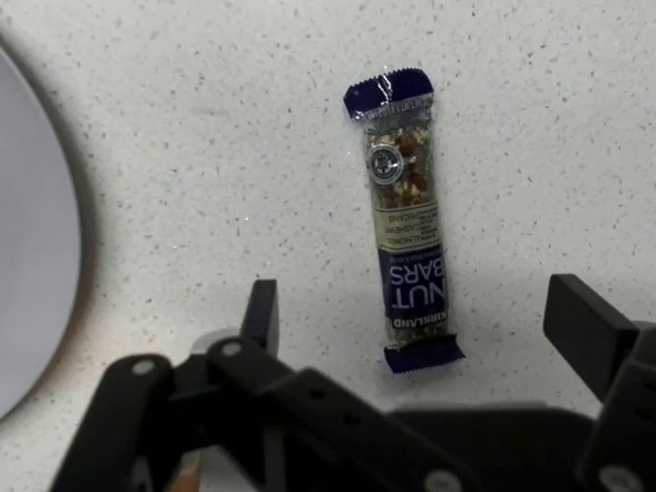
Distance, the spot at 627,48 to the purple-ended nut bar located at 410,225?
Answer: 15.4 centimeters
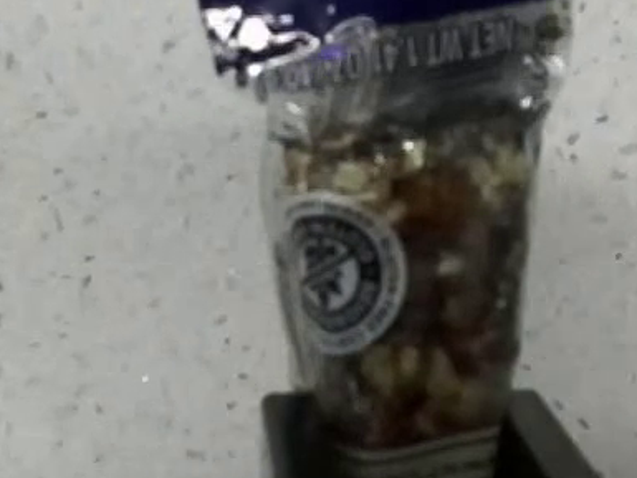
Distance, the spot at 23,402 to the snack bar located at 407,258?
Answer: 13.8 centimeters
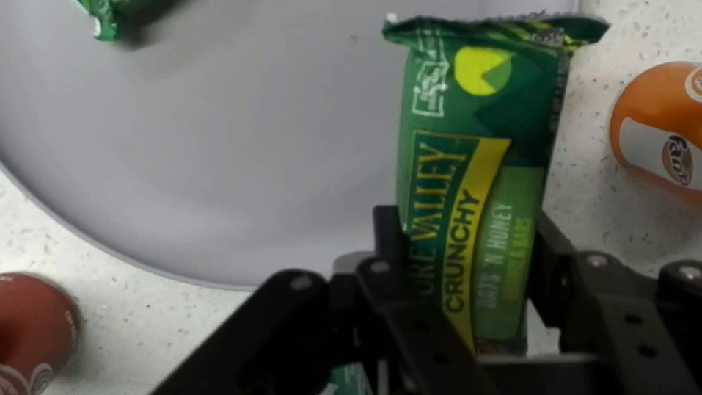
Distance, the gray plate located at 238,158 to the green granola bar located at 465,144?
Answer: 14.0 centimeters
